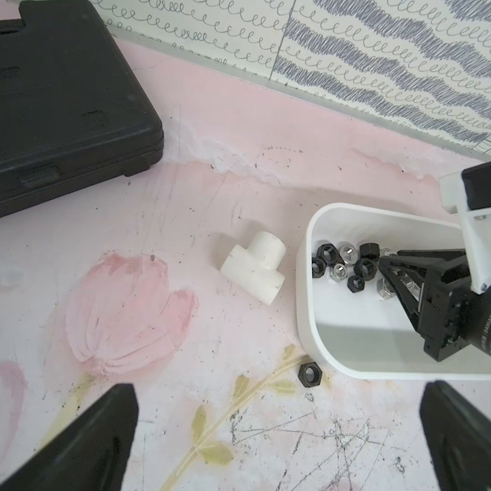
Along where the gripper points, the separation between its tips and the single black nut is 15.1 cm.
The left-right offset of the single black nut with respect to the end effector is 3.0 cm right.
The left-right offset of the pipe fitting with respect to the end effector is 2.6 cm left.
